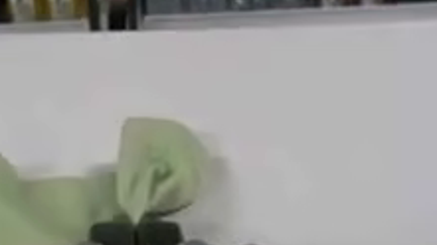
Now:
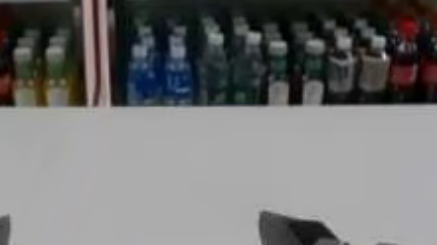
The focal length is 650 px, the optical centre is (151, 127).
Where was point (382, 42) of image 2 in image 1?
out of view
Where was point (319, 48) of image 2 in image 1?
out of view
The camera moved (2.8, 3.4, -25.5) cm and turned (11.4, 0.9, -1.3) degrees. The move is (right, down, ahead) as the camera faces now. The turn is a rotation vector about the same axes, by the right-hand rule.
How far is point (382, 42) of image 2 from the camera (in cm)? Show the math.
Match in image 1: out of view, so can't triangulate
Depth by eye ≈ 138.3 cm
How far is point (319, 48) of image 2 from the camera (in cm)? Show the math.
Match in image 1: out of view, so can't triangulate
Depth by eye ≈ 138.7 cm
